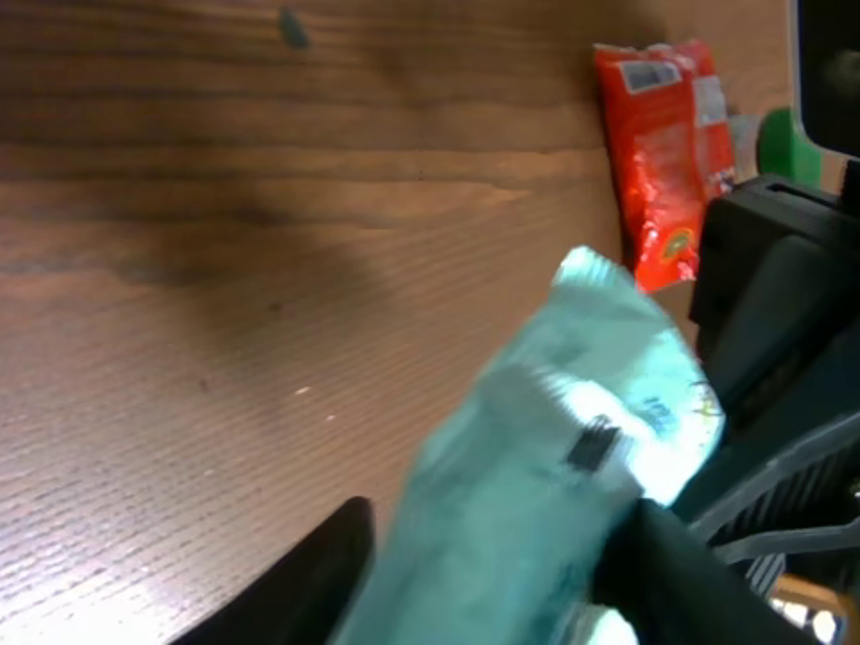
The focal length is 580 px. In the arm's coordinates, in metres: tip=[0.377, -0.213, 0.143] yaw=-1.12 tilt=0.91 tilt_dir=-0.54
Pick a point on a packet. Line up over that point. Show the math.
Packet: pixel (543, 447)
Going straight down, the gripper lands at: (168, 416)
Error right in the picture: about -0.005 m, after correcting for the viewing angle (in raw pixels, the point is right of the landing spot)
Error up in the picture: about 0.017 m, after correcting for the viewing angle (in raw pixels, the point is below the landing spot)
Picture right, in the arm's axes = (cos(yaw), sin(yaw)) = (cos(-1.12), sin(-1.12)) = (0.436, -0.900)
Picture up, in the arm's axes = (-sin(yaw), cos(yaw)) = (0.900, 0.436)
Move = error right * picture right + error up * picture up = -0.005 * (0.436, -0.900) + 0.017 * (0.900, 0.436) = (0.013, 0.012) m
Target = tip + move = (0.377, -0.213) + (0.013, 0.012) = (0.390, -0.201) m
Length of the move = sqrt(0.013^2 + 0.012^2) = 0.018 m
Lined up before the move (within 0.02 m)? 0.018 < 0.02, so yes
